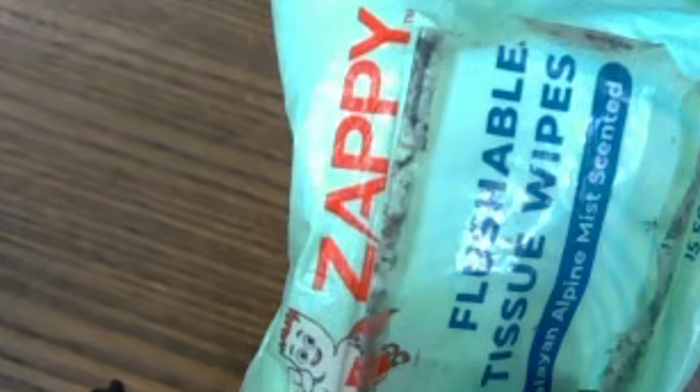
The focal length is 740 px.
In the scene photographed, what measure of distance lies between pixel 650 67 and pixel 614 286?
26 mm

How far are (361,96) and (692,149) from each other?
0.132 ft

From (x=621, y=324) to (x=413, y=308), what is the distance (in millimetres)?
28

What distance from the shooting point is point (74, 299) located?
0.120 metres

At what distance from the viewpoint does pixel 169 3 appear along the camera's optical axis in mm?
115

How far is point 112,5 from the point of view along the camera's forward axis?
0.377ft

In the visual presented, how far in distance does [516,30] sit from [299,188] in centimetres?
3.1

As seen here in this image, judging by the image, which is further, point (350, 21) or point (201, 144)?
point (201, 144)

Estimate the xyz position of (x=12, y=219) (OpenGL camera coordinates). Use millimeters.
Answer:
(-54, -4, -119)

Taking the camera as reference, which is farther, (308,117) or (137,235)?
(137,235)

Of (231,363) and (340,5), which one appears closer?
(340,5)

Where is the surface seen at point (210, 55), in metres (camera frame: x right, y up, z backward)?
(-0.022, 0.022, -0.115)

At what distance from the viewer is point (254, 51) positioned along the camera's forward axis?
0.378 feet

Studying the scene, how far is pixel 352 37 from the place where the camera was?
0.271ft

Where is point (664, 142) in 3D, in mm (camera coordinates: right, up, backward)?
(36, 6, -85)

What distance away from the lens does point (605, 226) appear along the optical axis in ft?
0.281

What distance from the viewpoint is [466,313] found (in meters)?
0.084

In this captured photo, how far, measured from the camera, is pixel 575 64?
80 mm

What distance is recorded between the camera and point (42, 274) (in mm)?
120

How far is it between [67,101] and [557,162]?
0.077 m
